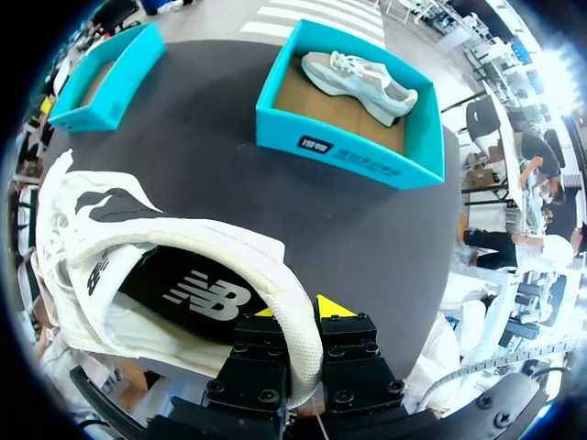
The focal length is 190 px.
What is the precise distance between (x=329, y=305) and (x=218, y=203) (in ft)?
1.06

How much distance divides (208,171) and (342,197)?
28.6 centimetres

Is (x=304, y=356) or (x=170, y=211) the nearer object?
(x=304, y=356)

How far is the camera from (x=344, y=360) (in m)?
0.06

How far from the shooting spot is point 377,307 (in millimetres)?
446

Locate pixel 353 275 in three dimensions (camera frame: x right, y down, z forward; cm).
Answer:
(10.7, 11.4, 42.3)

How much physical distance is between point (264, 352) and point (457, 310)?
261.1cm

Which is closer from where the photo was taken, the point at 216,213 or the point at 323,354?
the point at 323,354

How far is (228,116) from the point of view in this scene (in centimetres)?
34.3

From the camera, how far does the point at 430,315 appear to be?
1.678ft

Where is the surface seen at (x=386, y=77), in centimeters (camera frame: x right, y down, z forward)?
(17.5, -32.5, 30.4)

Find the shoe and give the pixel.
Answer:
[138,267]

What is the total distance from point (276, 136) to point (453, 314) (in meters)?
2.55

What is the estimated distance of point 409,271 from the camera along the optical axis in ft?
1.54

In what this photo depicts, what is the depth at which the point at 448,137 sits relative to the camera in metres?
0.52

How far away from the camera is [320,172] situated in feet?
1.30

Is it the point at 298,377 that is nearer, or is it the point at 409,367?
the point at 298,377

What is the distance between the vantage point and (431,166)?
350 millimetres
